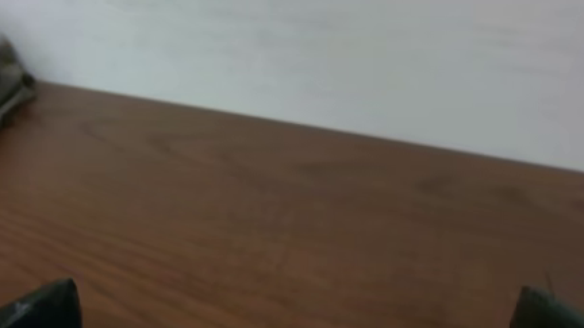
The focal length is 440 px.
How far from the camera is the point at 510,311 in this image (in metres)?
0.346

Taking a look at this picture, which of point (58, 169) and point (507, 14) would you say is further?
point (58, 169)

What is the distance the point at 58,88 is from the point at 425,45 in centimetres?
55.6

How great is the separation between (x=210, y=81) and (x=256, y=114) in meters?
0.079

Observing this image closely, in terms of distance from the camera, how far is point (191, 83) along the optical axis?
62.8 centimetres

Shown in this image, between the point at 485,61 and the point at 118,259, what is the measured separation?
0.436 metres

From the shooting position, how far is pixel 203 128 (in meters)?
0.589

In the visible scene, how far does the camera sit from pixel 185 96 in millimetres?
644

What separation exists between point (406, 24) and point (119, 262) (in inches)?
15.38

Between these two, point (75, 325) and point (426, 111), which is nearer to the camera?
point (75, 325)

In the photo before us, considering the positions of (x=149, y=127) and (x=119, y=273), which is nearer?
(x=119, y=273)

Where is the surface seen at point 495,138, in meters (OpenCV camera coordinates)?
(0.251, -0.032, 0.535)

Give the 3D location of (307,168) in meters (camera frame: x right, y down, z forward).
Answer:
(0.019, 0.004, 0.515)

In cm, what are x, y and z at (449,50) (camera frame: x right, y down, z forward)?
(18.1, -13.1, 49.9)

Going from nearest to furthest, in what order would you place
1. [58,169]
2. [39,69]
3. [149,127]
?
[58,169] < [149,127] < [39,69]

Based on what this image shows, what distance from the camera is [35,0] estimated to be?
63.9 centimetres

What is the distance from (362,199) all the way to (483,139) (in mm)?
189

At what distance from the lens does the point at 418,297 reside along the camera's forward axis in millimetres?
356

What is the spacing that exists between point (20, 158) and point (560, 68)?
62.1 cm

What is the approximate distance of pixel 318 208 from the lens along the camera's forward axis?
45.3 cm

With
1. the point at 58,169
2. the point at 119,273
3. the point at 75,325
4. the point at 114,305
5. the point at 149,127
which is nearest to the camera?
the point at 75,325

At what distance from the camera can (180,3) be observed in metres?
0.570

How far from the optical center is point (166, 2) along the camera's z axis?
575 mm
